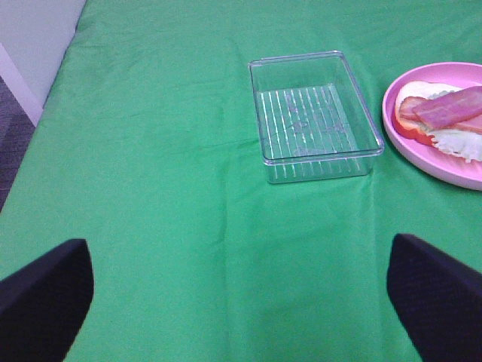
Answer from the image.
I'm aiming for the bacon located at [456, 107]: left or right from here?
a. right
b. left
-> a
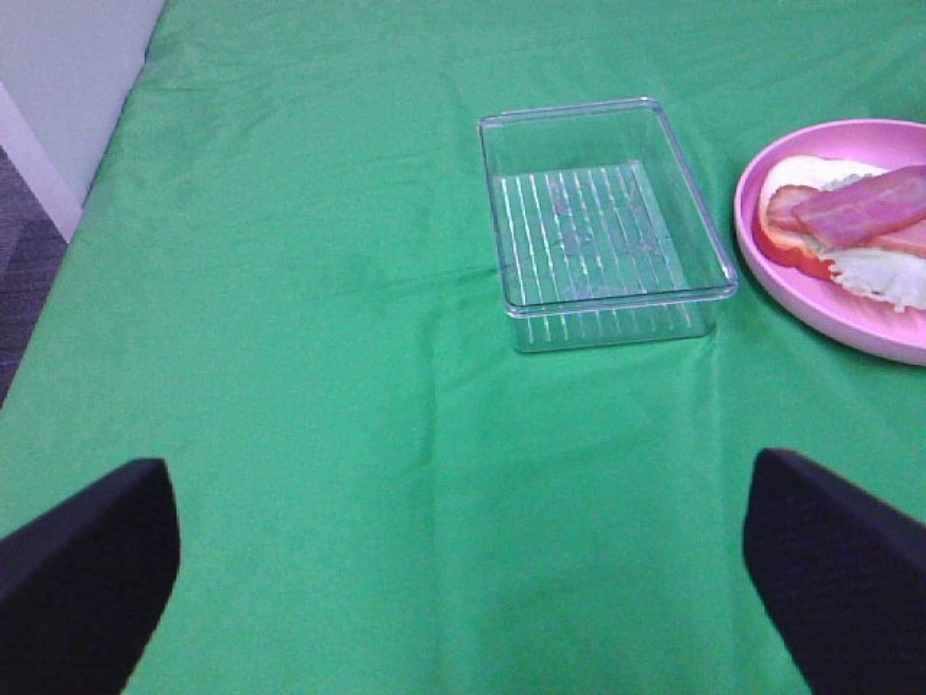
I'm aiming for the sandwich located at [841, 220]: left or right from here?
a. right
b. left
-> a
